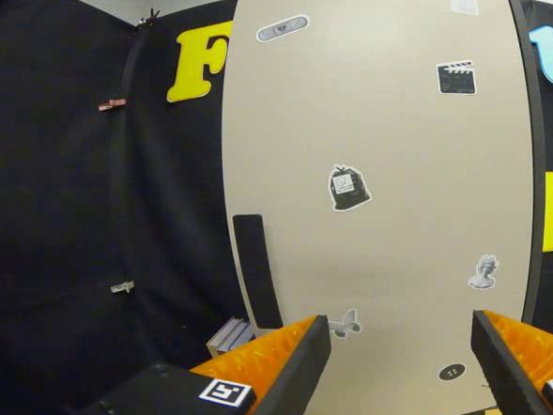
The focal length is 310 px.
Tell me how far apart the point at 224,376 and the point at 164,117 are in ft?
3.000

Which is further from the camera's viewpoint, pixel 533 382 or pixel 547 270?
pixel 547 270

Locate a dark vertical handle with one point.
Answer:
[256, 269]

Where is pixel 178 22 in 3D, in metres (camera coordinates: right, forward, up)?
(-0.409, 0.833, 0.669)

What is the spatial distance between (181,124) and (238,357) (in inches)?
33.79

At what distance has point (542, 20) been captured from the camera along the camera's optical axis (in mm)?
497

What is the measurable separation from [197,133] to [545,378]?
0.898 meters

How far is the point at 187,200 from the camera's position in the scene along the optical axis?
874 millimetres

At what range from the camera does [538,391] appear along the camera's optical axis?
0.168 ft

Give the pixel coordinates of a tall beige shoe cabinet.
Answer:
(376, 194)

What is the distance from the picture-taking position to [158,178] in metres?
0.872

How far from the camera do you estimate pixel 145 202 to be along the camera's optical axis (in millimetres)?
896

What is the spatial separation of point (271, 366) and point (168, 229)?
2.775 ft

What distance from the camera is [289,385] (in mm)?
94

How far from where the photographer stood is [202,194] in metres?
0.863

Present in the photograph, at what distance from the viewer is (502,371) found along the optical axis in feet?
0.245

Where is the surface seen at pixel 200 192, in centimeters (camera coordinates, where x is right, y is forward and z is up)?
(-22.0, 86.4, 4.5)
